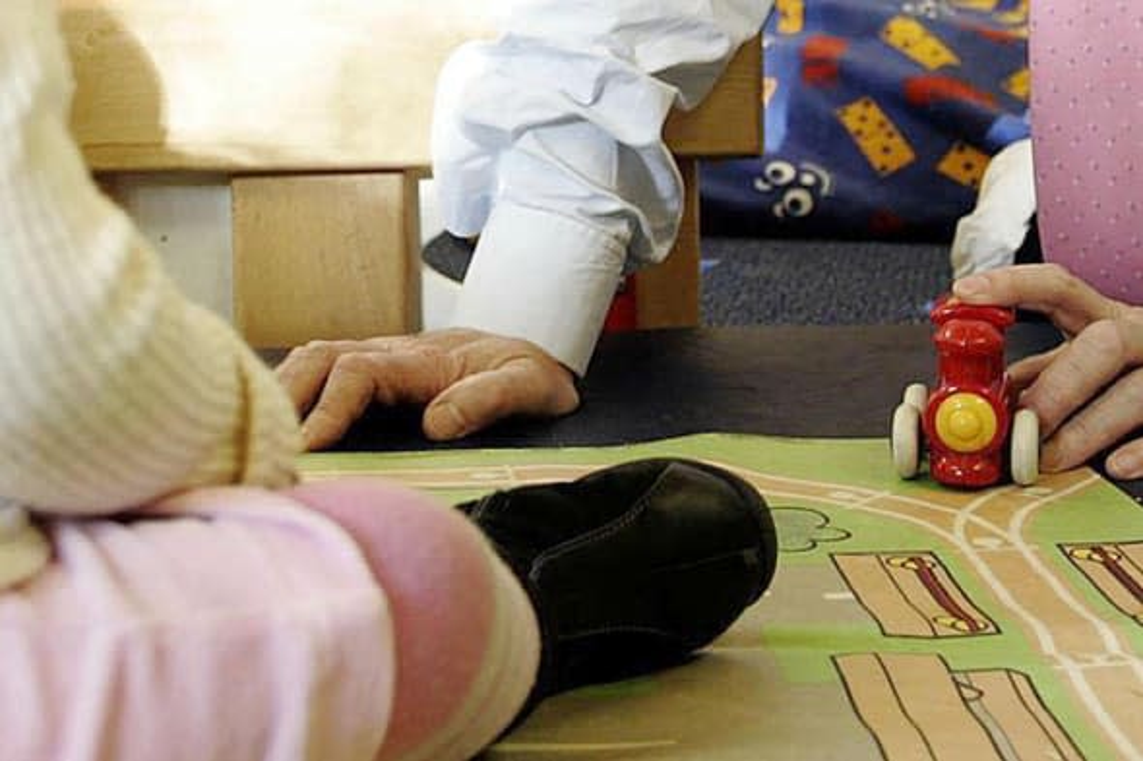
Let me know the depth of the red toy train located at (967, 405). Round it. Reply in plain English. -> I'd estimate 1.30 m.
What is the depth value of the spot at pixel (219, 622)? Round it. Reply in plain English. -> 0.91 m, roughly.
The spot at pixel (132, 457): more than 0.38 m from the lens or not? Yes or no? -> Yes.
For this image, determine the depth of the spot at pixel (1099, 446). Round it. Reply in plain English. -> It's about 1.33 m away.
how far away is the spot at pixel (988, 599) from the camera in this shot
Round it. Reply in plain English. -> The depth is 1.16 m.
If I drew a straight line from the red toy train located at (967, 405) to the spot at pixel (1099, 446), how long would it be? Round it. Reply in plain English. -> It comes to 0.07 m.
